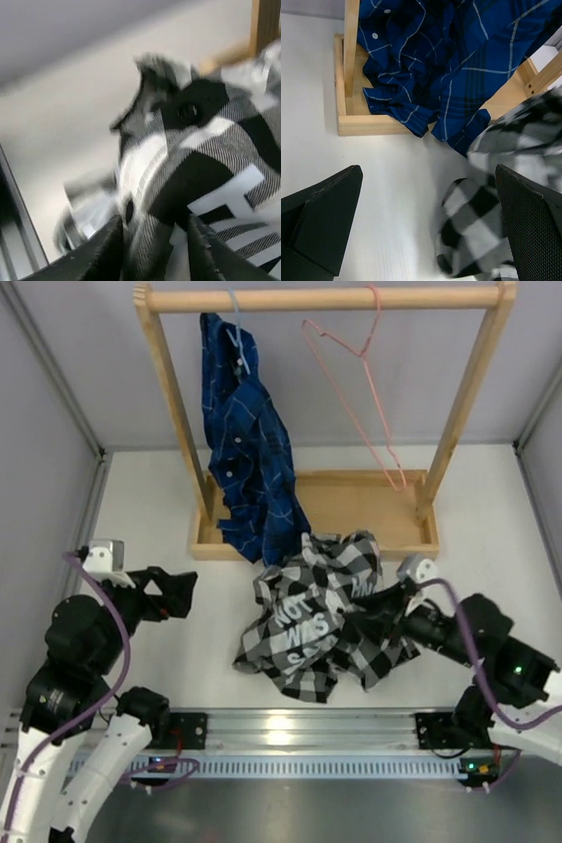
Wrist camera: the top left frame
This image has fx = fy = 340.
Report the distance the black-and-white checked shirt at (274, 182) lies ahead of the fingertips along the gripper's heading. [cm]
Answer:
The black-and-white checked shirt at (274, 182): 1.2 centimetres.
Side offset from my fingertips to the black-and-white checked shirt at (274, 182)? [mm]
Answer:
For the black-and-white checked shirt at (274, 182): 53 millimetres to the right.
